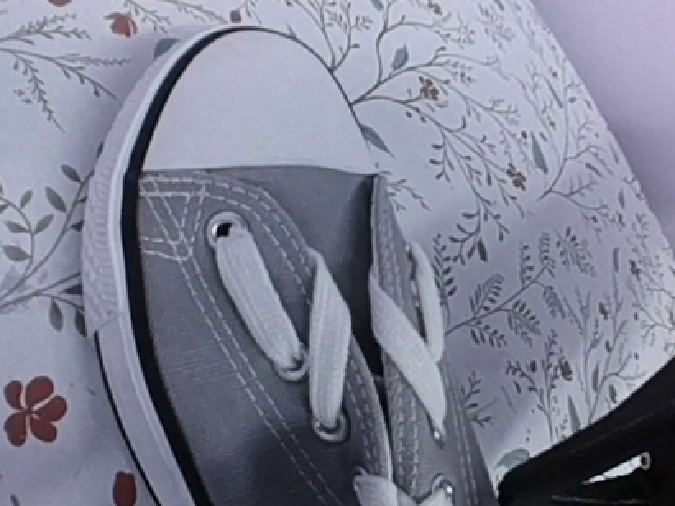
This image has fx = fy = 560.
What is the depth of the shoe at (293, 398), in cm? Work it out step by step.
Actual span ≈ 7.5 cm
Edges: (131, 451), (441, 350)
Span in pixels = √((441 − 131)² + (451 − 350)²) = 326 px
Depth = focal length × actual span ÷ span in pixels = 560 × 7.5 ÷ 326 = 12.9 cm
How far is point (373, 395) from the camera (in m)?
0.12
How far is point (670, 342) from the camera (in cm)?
43.7
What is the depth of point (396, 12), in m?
0.29
